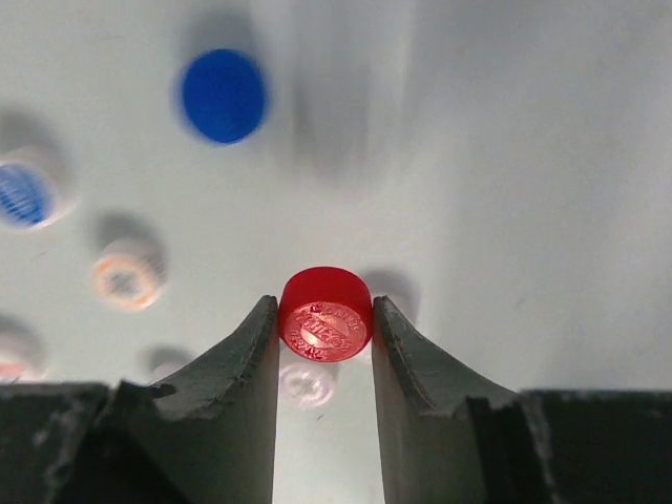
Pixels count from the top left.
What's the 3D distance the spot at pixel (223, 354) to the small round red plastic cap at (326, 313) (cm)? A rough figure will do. 4 centimetres
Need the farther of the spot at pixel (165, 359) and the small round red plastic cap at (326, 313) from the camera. The spot at pixel (165, 359)
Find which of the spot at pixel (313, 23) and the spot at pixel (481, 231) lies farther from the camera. The spot at pixel (481, 231)
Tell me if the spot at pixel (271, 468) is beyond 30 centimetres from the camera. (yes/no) No
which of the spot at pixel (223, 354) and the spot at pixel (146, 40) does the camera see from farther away The spot at pixel (146, 40)
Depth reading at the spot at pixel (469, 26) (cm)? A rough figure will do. 14 centimetres
